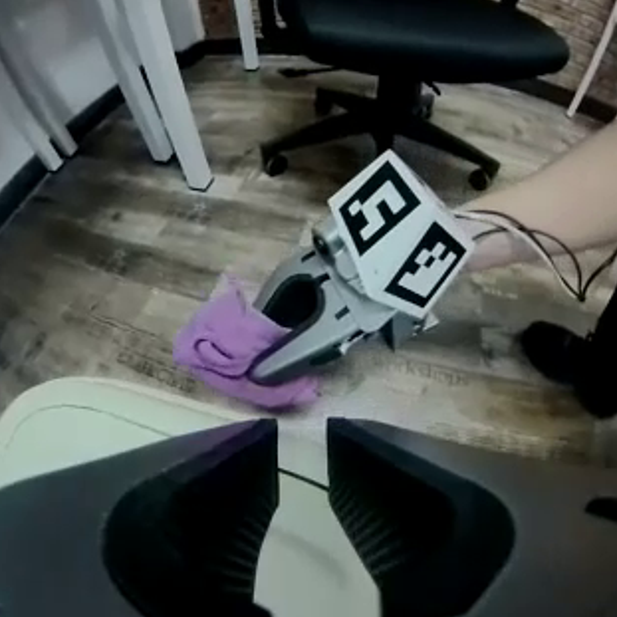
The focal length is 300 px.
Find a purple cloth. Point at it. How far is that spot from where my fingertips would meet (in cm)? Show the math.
Where the fingertips would meet: at (320, 415), depth ≈ 11.0 cm
Purple cloth: at (227, 334), depth ≈ 22.4 cm
Forward = object depth - fingertip depth = 22.4 - 11.0 = 11.4 cm
Right of the fingertips ≈ -6.4 cm
Down from the fingertips ≈ -1.0 cm
Total distance = sqrt(forward^2 + right^2 + down^2) = sqrt(11.4^2 + (-6.4)^2 + (-1.0)^2) = 13.1 cm
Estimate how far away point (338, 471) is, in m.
0.10
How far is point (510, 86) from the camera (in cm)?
111.5
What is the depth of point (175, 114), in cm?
61.6
